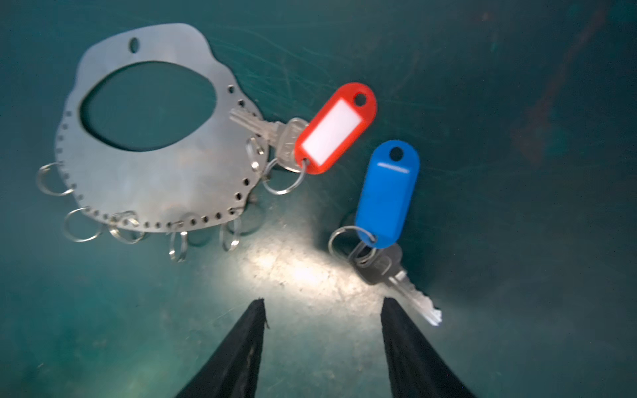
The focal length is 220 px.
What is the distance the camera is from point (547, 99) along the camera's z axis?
0.291 ft

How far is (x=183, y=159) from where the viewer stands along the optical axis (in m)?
0.139

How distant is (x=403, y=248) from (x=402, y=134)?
52 millimetres

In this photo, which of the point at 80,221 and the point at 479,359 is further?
the point at 80,221

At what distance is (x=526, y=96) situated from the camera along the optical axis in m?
0.090

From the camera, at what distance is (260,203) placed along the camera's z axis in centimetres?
12.9

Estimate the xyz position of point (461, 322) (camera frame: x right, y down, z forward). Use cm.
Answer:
(6.8, 6.4, 10.8)

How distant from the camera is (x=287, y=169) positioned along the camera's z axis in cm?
12.0

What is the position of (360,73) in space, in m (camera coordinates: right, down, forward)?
(0.019, -0.048, 0.106)

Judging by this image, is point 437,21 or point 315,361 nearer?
point 437,21

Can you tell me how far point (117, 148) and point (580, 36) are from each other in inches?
9.82

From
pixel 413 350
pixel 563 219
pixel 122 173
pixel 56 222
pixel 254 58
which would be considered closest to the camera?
pixel 413 350

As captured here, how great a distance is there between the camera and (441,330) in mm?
111

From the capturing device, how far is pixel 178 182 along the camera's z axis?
14.2 cm

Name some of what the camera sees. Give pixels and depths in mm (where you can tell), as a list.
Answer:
- wire rings [254, 155]
- red-tagged key [336, 129]: 103 mm
- keyring [155, 179]
- green mat [517, 224]: 97 mm
- blue-tagged key [387, 192]: 102 mm

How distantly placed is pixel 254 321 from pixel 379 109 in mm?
98

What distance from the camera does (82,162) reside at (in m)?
0.164

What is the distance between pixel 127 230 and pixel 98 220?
1.10 inches
